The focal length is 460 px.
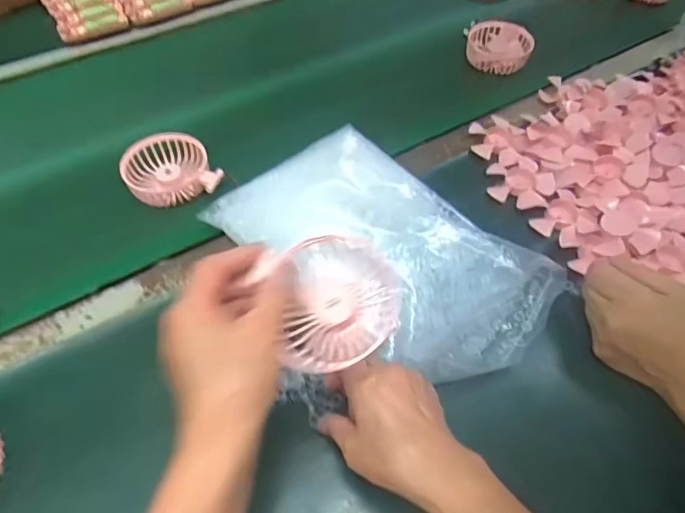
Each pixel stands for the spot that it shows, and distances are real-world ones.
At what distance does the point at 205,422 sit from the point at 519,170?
0.434 m

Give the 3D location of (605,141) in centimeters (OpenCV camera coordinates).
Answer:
(29.9, -13.1, 52.4)

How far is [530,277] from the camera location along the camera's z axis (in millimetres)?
436

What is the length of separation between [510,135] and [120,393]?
1.645 feet

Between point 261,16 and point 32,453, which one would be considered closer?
point 32,453

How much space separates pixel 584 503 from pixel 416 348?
18.0cm

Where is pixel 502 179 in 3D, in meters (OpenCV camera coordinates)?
(0.181, -0.087, 0.521)

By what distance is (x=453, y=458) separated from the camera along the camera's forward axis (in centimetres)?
28.4

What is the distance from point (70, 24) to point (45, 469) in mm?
645

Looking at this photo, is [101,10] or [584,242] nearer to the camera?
[584,242]

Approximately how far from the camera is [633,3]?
812 millimetres

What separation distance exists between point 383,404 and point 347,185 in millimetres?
216

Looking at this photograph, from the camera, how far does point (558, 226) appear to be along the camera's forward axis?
49.3cm

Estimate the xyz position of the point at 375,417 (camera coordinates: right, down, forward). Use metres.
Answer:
(0.021, 0.103, 0.297)

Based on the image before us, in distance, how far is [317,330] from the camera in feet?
1.026

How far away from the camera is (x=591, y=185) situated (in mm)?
502

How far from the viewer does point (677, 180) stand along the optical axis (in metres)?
0.510

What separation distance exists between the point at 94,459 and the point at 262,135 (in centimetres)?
43.0

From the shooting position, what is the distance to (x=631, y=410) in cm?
37.5

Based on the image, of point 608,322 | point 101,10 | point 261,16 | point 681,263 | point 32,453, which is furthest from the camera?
point 101,10

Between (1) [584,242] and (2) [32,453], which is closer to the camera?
(2) [32,453]

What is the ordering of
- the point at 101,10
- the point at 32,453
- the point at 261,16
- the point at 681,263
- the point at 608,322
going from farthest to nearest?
1. the point at 101,10
2. the point at 261,16
3. the point at 681,263
4. the point at 608,322
5. the point at 32,453

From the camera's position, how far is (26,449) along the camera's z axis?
1.124 ft
